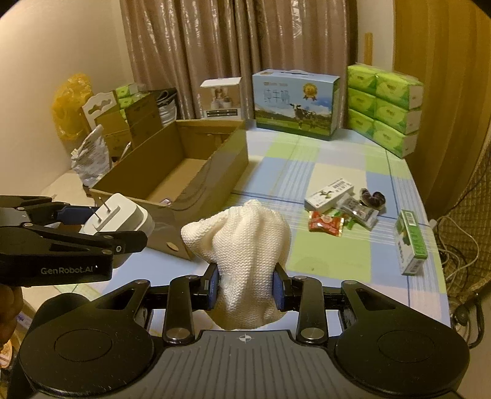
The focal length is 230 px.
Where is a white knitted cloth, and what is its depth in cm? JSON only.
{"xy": [245, 242], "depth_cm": 12.2}
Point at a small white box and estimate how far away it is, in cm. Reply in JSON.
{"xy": [219, 98], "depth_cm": 70.5}
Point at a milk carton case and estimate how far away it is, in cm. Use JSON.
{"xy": [295, 103], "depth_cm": 66.9}
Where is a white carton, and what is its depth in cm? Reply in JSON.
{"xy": [328, 195], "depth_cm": 46.4}
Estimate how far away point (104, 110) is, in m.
1.326
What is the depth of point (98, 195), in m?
0.370
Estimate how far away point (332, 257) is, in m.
0.382
